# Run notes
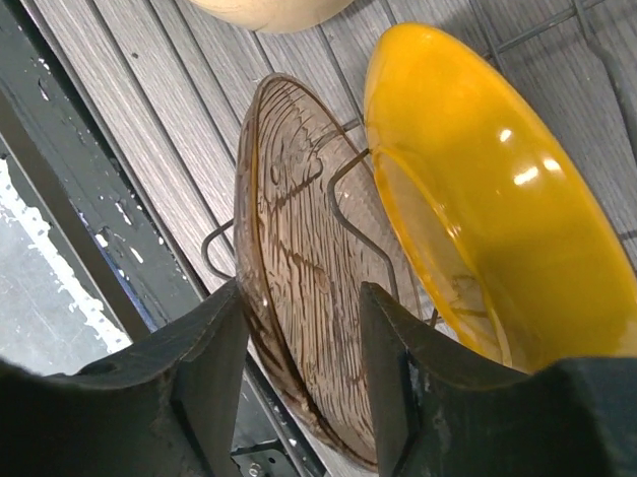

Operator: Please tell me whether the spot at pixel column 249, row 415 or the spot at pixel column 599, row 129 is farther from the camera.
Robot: The spot at pixel column 249, row 415 is further.
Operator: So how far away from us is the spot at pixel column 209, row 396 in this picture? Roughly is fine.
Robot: Close to 0.08 metres.
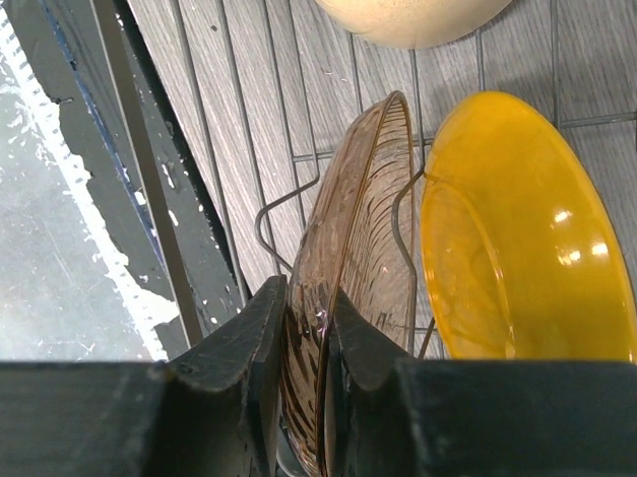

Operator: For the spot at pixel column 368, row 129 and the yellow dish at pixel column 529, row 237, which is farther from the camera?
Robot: Farther: the spot at pixel column 368, row 129
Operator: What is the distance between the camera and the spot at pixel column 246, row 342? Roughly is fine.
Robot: Close to 0.09 metres.
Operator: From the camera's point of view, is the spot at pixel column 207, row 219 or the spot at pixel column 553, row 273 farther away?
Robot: I'd go with the spot at pixel column 207, row 219.
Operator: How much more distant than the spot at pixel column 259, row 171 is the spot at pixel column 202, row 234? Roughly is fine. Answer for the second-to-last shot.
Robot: The spot at pixel column 202, row 234 is 0.16 metres farther back.
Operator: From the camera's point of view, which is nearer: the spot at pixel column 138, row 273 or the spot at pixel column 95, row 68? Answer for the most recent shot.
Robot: It looks like the spot at pixel column 95, row 68 is nearer.
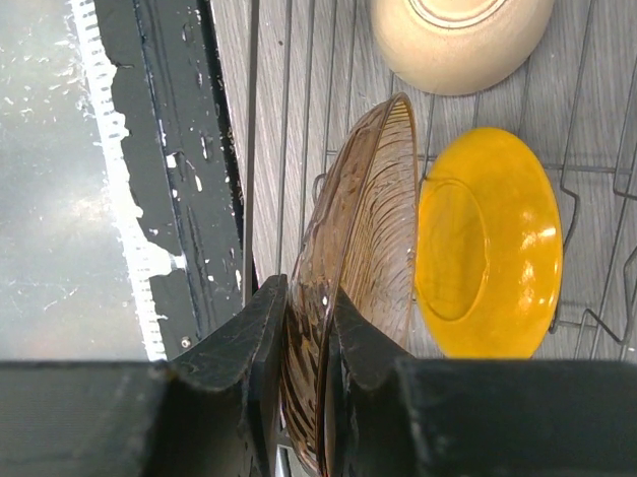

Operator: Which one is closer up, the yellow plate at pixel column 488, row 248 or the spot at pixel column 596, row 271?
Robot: Closer: the yellow plate at pixel column 488, row 248
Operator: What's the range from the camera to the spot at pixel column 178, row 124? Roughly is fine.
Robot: The camera is 0.39 metres from the spot at pixel column 178, row 124.
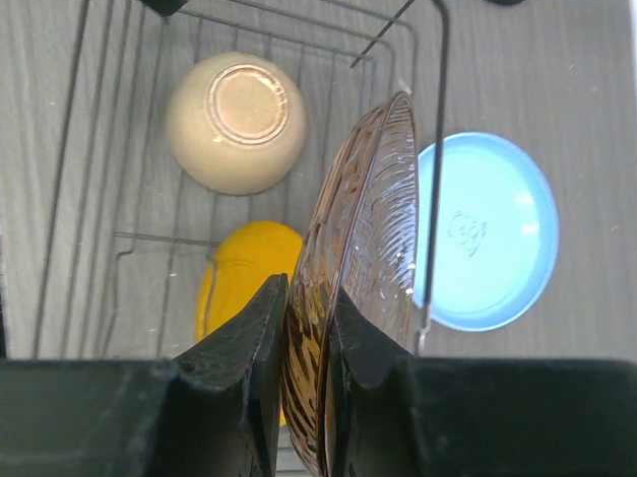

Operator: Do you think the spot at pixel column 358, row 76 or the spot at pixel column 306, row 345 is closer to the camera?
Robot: The spot at pixel column 306, row 345 sits closer.
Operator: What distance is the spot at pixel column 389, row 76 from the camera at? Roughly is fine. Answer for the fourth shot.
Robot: Approximately 0.45 metres.
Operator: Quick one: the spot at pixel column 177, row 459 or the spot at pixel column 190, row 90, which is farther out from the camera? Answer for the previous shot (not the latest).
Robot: Probably the spot at pixel column 190, row 90.
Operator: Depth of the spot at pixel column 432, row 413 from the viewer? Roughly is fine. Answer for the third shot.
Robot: Around 0.03 metres.
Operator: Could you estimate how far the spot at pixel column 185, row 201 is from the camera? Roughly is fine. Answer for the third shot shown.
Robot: That's 0.41 metres.
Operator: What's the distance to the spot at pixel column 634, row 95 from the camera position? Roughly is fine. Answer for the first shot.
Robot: Looks like 0.18 metres.
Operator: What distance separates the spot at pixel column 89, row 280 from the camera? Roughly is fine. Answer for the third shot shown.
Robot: Its depth is about 0.45 metres.
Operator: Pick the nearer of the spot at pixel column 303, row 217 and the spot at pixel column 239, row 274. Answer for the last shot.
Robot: That would be the spot at pixel column 239, row 274.
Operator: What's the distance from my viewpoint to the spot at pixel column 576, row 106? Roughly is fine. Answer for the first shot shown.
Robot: 0.19 metres or so.
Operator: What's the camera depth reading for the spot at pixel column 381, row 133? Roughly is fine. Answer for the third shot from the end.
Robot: That's 0.15 metres.
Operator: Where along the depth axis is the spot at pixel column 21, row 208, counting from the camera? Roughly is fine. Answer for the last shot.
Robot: 0.34 metres, roughly.
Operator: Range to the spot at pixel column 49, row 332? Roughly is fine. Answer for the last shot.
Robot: Roughly 0.35 metres from the viewpoint.
